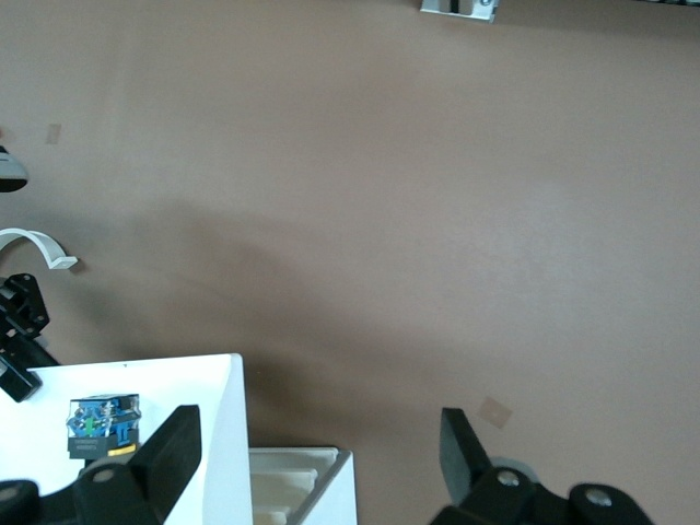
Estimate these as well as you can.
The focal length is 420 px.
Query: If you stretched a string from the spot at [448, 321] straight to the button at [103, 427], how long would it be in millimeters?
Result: 333
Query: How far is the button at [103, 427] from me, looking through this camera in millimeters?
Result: 286
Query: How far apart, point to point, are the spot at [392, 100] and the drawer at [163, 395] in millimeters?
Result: 392
